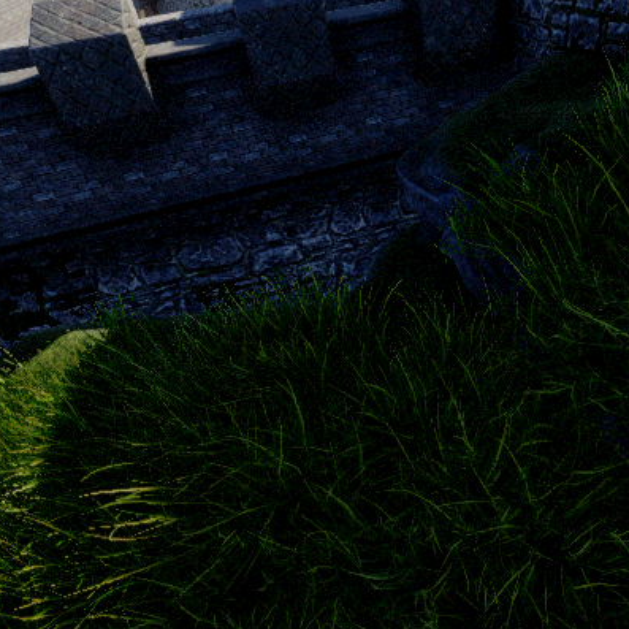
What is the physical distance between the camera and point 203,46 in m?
8.26

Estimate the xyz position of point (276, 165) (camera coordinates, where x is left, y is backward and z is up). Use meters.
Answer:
(0.69, -9.71, 2.91)

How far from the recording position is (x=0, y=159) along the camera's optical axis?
29.4ft

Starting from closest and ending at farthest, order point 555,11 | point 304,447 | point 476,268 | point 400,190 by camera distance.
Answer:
point 304,447, point 476,268, point 555,11, point 400,190

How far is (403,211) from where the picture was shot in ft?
37.4

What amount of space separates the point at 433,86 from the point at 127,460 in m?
8.27

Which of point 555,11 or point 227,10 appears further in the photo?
point 227,10

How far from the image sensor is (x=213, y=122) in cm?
903

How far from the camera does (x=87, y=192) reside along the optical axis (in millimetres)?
9529

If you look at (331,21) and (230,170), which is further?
(230,170)

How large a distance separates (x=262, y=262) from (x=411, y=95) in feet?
16.0

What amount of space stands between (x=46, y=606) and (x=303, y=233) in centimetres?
846

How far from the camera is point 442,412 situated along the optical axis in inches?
132

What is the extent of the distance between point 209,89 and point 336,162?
8.69 ft

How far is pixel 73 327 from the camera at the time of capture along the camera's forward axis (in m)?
8.19

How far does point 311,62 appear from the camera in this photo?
811 centimetres

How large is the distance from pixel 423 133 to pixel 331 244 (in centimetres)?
331

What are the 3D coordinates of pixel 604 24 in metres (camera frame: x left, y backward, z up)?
(-4.09, -6.22, 4.09)

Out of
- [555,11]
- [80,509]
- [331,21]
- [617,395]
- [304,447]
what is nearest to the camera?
[617,395]

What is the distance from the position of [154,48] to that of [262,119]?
2.10 m

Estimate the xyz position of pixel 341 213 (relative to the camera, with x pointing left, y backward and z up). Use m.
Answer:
(-0.65, -11.16, 2.30)

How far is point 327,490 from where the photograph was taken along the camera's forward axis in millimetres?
3325
